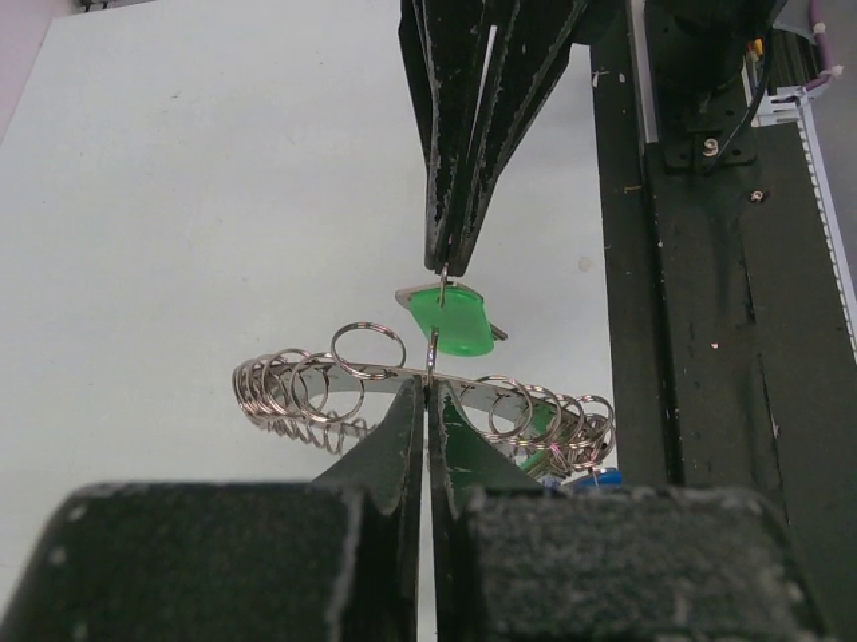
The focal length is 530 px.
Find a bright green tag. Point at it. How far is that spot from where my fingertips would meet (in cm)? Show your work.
Where the fingertips would meet: at (426, 387), depth ≈ 14.9 cm
Bright green tag: at (462, 324), depth ≈ 16.4 cm
Ahead = object depth - fingertip depth = 16.4 - 14.9 = 1.5 cm
Right of the fingertips ≈ 1.1 cm
Down from the fingertips ≈ -1.8 cm
Total distance = sqrt(ahead^2 + right^2 + down^2) = sqrt(1.5^2 + 1.1^2 + (-1.8)^2) = 2.6 cm
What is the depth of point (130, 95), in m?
0.62
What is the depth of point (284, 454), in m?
0.42
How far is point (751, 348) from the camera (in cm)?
36.9
